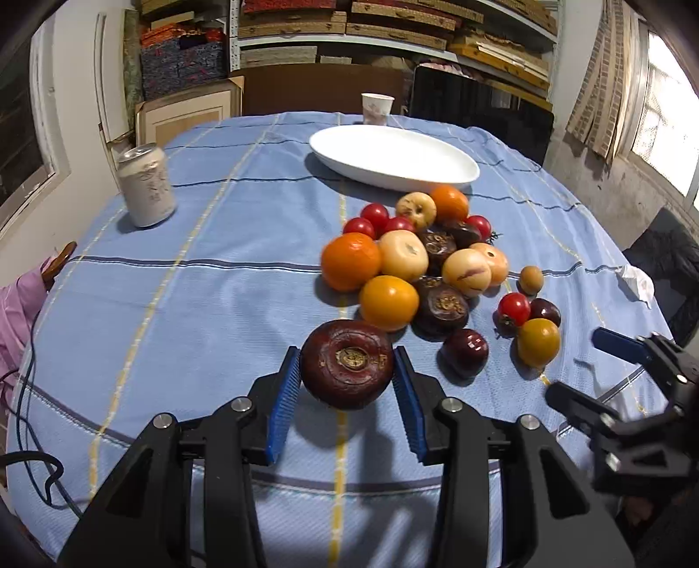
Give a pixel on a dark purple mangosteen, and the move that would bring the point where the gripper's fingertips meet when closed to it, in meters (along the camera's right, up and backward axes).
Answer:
(347, 362), offset (0.001, 0.004, 0.024)

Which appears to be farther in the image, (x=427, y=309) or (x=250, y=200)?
(x=250, y=200)

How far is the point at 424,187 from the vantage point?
282mm

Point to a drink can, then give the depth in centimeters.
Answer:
(146,188), 21.9 centimeters

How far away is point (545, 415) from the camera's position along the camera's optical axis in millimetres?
136

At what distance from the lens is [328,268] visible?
0.186 metres

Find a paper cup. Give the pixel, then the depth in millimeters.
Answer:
(378,107), 491 millimeters

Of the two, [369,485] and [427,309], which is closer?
[369,485]

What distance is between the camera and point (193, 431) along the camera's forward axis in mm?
63

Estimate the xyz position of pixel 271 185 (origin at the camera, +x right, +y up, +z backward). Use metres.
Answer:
(-0.094, 0.131, -0.318)

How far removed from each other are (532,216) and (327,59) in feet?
4.361

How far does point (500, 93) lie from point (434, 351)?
63.93 inches

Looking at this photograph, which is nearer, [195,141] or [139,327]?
[139,327]

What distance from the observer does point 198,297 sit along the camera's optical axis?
0.192m

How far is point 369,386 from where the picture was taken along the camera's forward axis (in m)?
0.100

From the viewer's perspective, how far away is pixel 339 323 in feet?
0.386

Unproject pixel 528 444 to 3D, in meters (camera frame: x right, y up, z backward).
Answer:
(0.049, -0.042, -0.050)

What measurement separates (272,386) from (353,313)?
0.378ft

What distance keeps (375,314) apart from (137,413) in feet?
0.572

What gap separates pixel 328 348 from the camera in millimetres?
109
